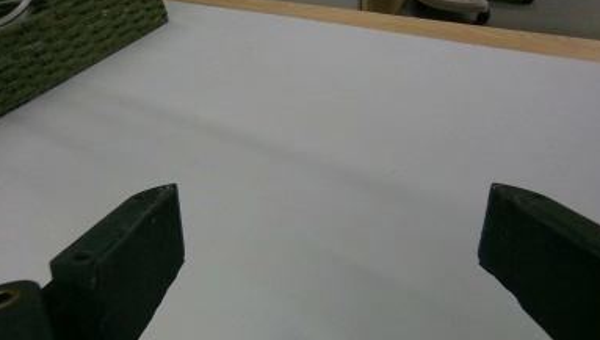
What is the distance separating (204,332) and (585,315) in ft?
0.580

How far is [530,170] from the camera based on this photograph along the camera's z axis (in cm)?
24.5

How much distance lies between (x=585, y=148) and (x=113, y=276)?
1.037ft

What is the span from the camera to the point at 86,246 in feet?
0.214

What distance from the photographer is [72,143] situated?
32.8cm

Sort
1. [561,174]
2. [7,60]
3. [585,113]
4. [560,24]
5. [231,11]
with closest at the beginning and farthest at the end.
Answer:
[561,174]
[585,113]
[7,60]
[231,11]
[560,24]

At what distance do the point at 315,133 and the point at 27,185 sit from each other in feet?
0.832

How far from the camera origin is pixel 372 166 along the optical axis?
0.265m

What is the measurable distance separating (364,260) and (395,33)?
310mm

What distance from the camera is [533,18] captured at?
1.627m

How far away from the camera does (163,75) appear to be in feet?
1.316

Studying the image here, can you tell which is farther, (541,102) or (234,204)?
(541,102)

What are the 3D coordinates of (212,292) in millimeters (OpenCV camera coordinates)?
(-54, 75, 206)

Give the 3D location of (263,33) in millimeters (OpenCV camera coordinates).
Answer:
(-48, -180, 453)

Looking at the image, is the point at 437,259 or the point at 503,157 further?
the point at 503,157

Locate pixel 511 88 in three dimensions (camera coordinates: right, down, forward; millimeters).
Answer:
(196, -75, 315)

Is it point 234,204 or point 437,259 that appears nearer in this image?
point 437,259

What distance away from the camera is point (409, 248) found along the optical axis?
0.212 metres

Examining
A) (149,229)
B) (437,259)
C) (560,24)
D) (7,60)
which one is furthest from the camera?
(560,24)

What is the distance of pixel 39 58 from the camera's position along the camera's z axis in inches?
15.40

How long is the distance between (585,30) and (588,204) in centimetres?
177.6

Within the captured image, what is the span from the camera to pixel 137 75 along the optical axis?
1.340 ft

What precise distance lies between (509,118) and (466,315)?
18.4 cm
